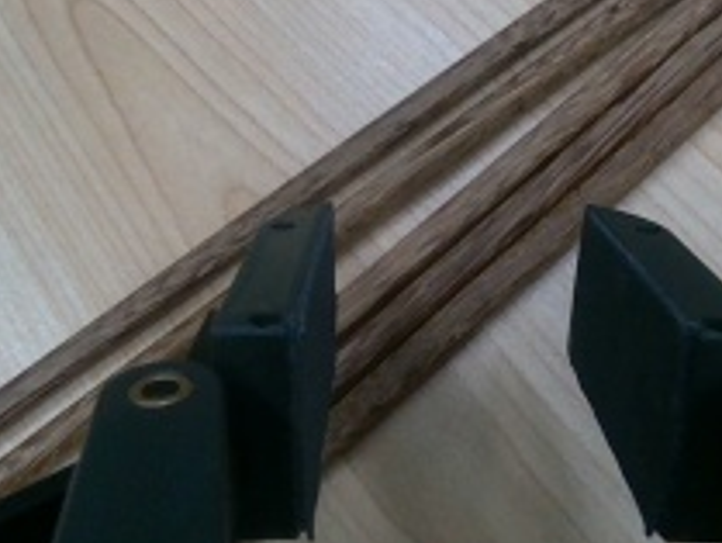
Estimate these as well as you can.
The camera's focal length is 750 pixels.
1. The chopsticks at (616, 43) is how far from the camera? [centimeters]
14.7 centimeters from the camera.
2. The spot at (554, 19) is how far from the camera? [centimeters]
14.9 centimeters from the camera.
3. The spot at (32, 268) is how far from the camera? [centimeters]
13.3 centimeters from the camera.
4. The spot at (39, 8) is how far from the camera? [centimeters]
15.5 centimeters from the camera.
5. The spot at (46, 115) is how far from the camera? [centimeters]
14.5 centimeters from the camera.
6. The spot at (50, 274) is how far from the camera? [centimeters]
13.3 centimeters from the camera.
